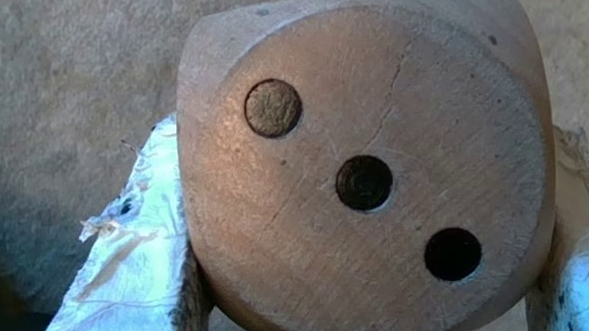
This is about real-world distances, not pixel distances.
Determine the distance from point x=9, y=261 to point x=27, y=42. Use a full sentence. The estimated distance from point x=27, y=42 to point x=9, y=261 is 18.9 cm.
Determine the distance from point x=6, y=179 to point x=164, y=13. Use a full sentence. The estimated distance from point x=164, y=13 to point x=6, y=179 is 19.5 cm.
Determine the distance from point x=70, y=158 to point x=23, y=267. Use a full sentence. The estimated distance from point x=23, y=267 to point x=70, y=158 is 10.9 cm.
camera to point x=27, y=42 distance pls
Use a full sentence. From the viewpoint of this photo, point x=27, y=42 is 51.2 cm away.
